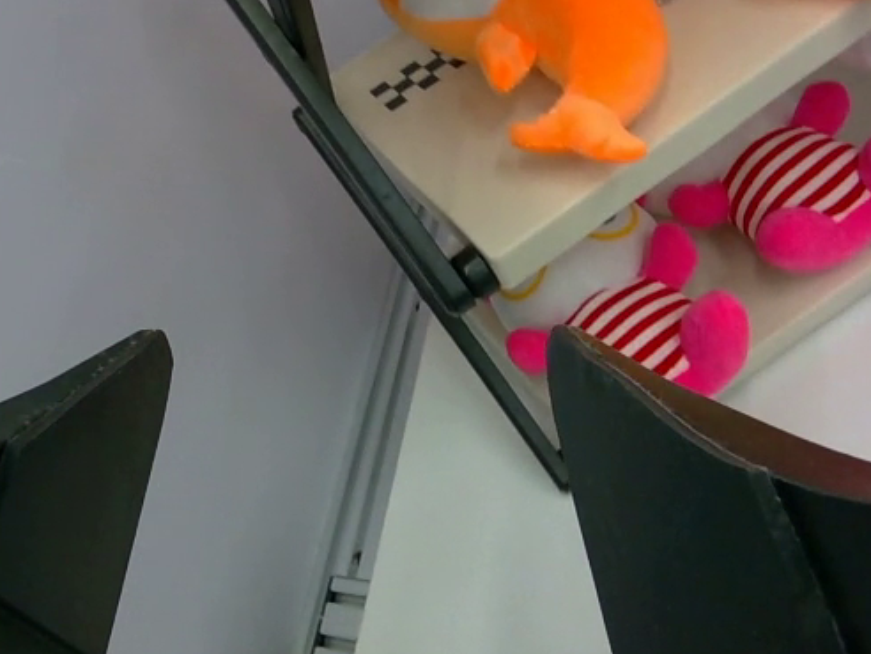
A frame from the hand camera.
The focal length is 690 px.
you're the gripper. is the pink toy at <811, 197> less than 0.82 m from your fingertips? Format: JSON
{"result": true}

